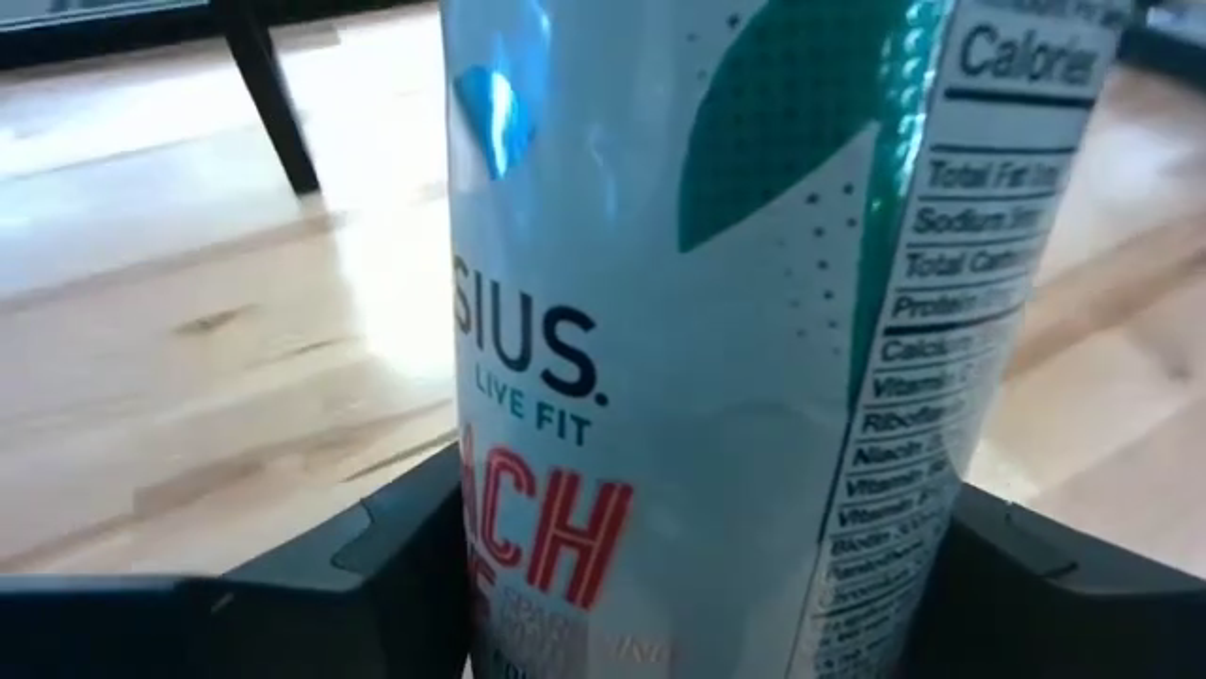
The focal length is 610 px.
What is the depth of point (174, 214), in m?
0.256
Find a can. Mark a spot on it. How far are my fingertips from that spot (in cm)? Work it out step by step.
Where the fingertips would meet: at (664, 452), depth ≈ 11.0 cm
Can: at (760, 176), depth ≈ 4.6 cm
Forward = object depth − fingertip depth = 4.6 − 11.0 = -6.4 cm
Right of the fingertips ≈ 0.1 cm
Down from the fingertips ≈ -3.2 cm
Distance = √(forward² + right² + down²) = √((-6.4)² + 0.1² + (-3.2)²) = 7.2 cm
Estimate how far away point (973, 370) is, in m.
0.057
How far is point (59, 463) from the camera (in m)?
0.174
